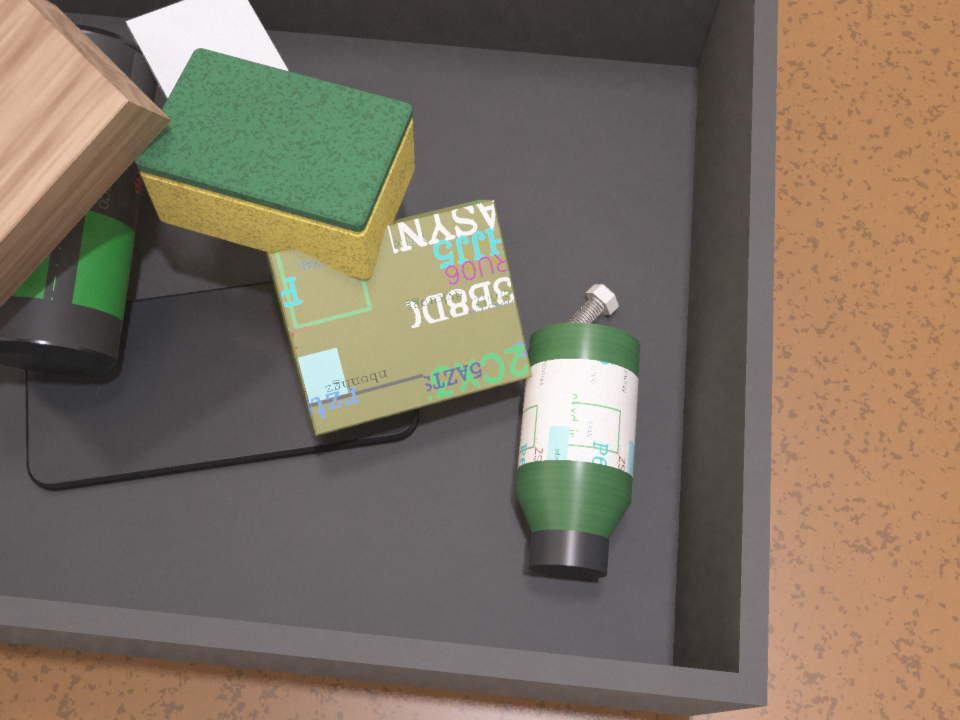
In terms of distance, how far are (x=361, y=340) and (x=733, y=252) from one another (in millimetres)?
140

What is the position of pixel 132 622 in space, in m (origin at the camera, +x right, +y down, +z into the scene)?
(-0.101, 0.076, 0.319)

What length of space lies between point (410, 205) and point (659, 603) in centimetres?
20.4

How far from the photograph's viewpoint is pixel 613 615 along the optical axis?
0.434 metres

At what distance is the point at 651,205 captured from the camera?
1.621 feet

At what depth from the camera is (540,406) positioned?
0.423 m

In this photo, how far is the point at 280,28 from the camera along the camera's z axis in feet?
1.714

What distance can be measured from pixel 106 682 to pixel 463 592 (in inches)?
5.65

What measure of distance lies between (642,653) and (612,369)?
11.2cm

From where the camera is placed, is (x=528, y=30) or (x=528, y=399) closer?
(x=528, y=399)

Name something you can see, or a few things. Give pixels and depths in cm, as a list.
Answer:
- phone [184, 397]: 45.6 cm
- bottle [577, 445]: 41.1 cm

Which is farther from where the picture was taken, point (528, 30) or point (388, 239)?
point (528, 30)

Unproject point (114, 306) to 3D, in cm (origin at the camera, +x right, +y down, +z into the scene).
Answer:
(-14.4, -2.1, 43.2)

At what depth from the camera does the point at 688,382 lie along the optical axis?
1.498ft

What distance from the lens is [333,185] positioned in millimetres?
381

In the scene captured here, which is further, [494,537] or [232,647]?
[494,537]

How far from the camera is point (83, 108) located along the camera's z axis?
348 millimetres

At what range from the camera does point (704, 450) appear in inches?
15.91
